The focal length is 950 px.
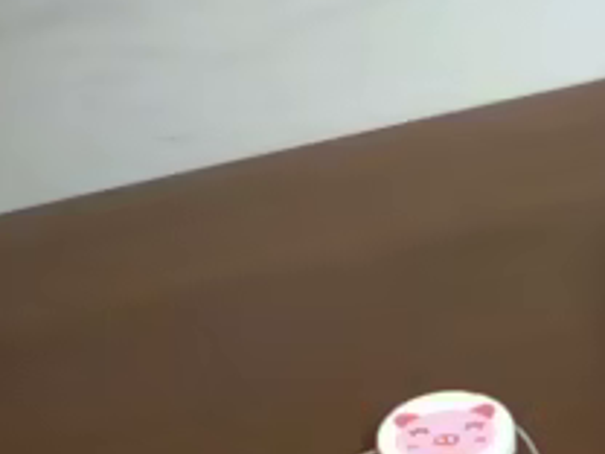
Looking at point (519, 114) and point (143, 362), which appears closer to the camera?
point (143, 362)

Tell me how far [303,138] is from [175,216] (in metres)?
0.108

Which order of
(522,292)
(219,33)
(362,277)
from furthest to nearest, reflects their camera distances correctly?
(219,33) → (362,277) → (522,292)

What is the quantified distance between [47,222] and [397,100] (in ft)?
0.791

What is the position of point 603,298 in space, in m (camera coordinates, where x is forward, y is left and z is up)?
(0.418, -0.132, -0.032)

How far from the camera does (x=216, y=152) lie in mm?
633

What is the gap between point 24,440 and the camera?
41.0cm

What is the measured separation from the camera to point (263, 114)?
62.4cm

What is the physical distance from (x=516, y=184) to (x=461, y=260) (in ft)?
0.258

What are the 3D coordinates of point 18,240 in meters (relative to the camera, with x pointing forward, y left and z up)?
(0.597, 0.181, -0.009)

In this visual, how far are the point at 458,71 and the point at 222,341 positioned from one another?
10.62 inches

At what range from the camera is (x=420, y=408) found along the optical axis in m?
0.364

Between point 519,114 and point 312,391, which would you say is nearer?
point 312,391

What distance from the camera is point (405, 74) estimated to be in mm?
619

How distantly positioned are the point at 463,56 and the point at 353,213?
15.0 centimetres

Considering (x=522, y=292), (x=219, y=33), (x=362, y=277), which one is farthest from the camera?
(x=219, y=33)

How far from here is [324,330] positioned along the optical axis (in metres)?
0.439

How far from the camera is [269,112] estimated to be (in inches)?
24.53

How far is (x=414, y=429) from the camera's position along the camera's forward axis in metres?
0.354

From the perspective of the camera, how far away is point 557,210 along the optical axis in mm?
493

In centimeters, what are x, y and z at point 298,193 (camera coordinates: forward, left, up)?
(57.4, 0.3, 2.0)

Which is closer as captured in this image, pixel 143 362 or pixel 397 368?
pixel 397 368

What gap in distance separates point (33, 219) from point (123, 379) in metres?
0.218
